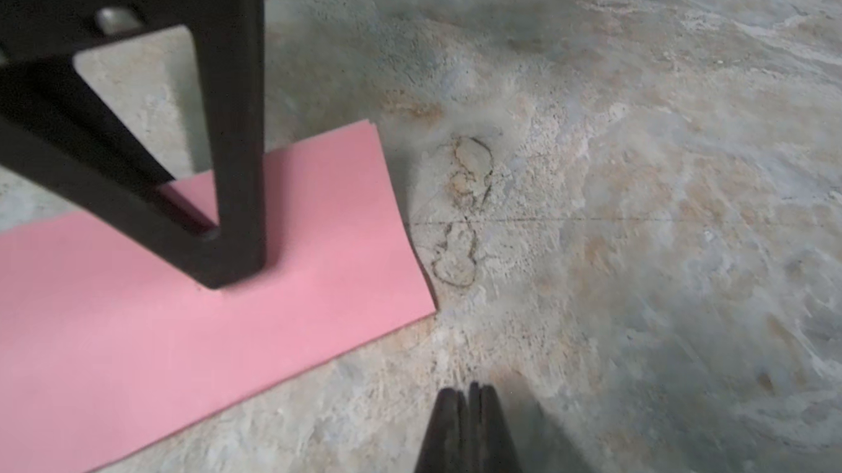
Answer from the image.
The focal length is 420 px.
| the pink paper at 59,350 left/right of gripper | left |
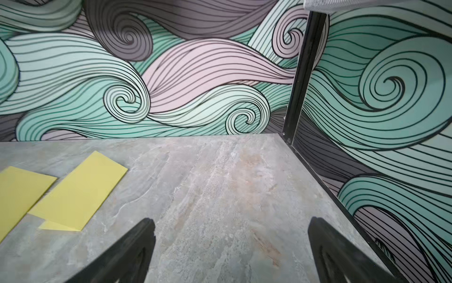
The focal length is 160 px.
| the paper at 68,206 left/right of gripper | left |
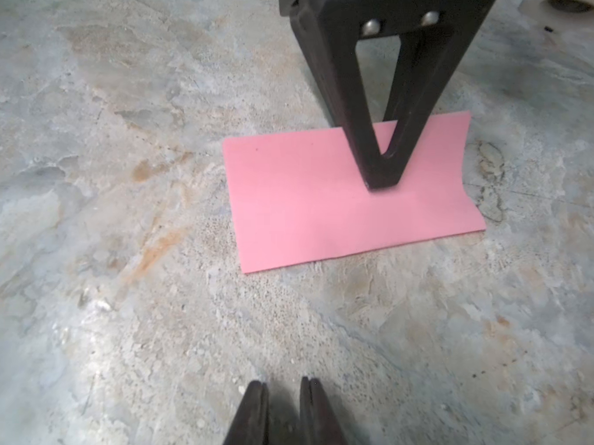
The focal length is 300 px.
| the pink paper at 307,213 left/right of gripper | right |
